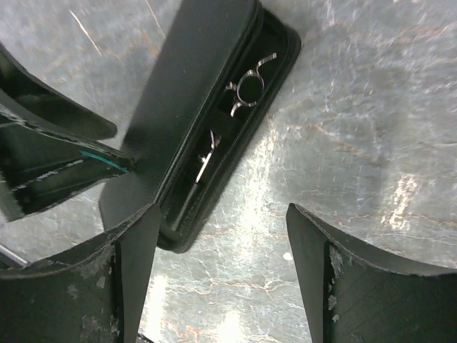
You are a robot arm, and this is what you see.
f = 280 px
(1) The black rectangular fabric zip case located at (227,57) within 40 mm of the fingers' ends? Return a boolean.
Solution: false
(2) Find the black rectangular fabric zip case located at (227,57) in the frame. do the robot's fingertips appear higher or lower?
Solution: lower
